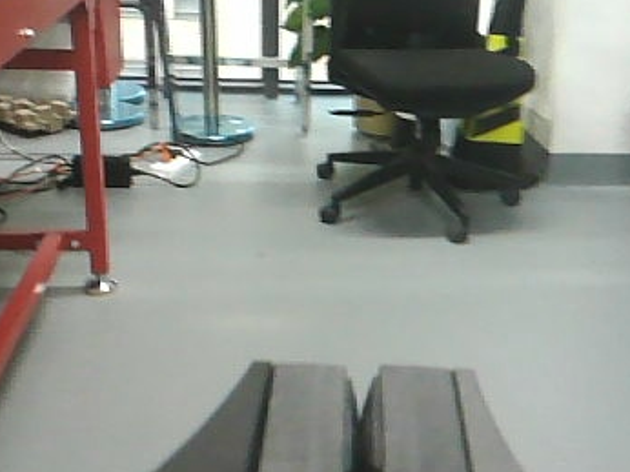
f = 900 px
- the spot at pixel column 181, row 290 z-depth: 2.17 m
- distance from camera to the spot at pixel column 559, row 37: 2.81 m
- the spot at pixel column 372, row 197 z-depth: 2.76 m
- depth to the spot at pixel column 2, row 206: 2.63 m
- estimated depth of the spot at pixel column 614, row 297: 2.16 m
- depth to the spot at pixel column 406, row 310: 2.09 m
- the spot at pixel column 155, row 270 depth value: 2.26 m
- spatial distance the spot at pixel column 155, row 270 to the spot at pixel column 181, row 290: 0.13 m
